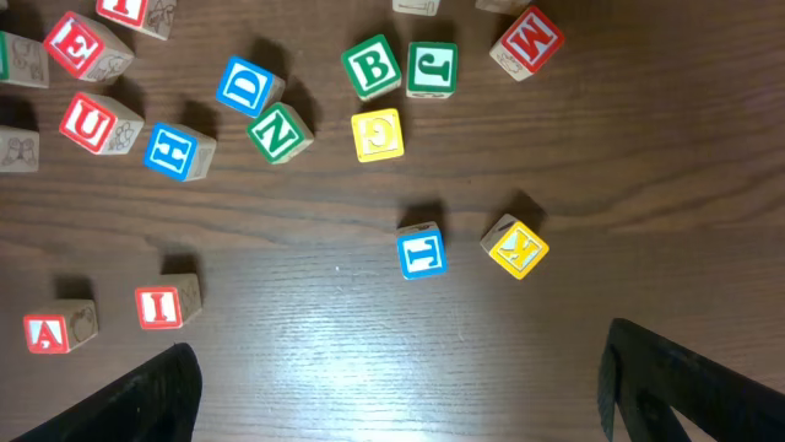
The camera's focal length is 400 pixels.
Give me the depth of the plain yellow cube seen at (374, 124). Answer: 254 millimeters
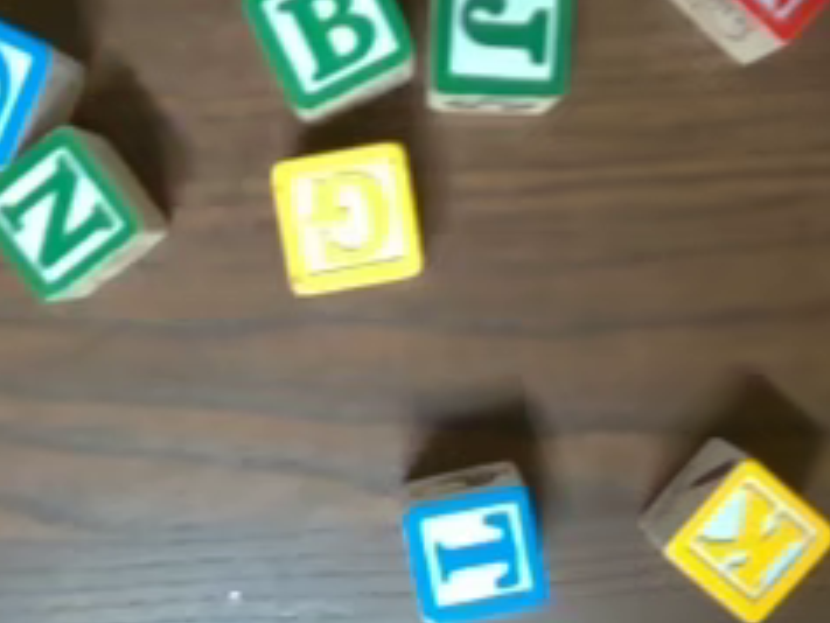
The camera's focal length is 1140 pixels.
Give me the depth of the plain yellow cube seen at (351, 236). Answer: 258 millimeters
